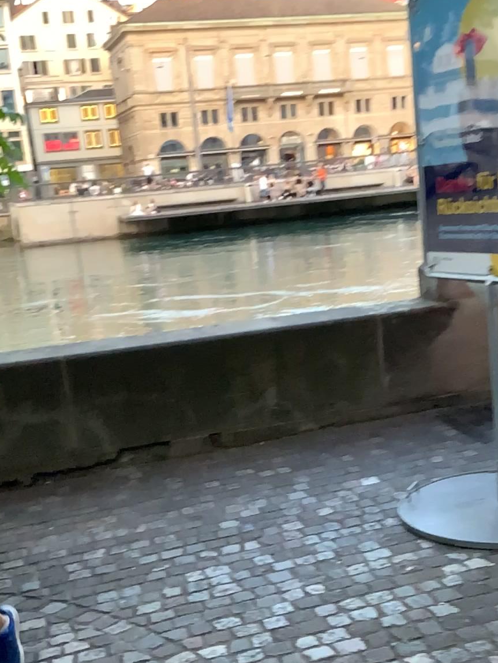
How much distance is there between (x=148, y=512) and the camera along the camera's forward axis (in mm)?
4647

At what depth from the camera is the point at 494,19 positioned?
368 cm

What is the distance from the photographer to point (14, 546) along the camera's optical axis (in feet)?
14.4

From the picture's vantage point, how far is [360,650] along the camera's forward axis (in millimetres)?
2954

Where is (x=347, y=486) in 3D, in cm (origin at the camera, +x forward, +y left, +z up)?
(463, -50, -79)

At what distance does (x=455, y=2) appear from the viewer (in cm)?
397

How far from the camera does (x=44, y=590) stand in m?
3.84

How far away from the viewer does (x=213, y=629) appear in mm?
3266

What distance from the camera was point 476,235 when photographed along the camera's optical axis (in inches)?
157

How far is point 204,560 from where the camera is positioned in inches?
156
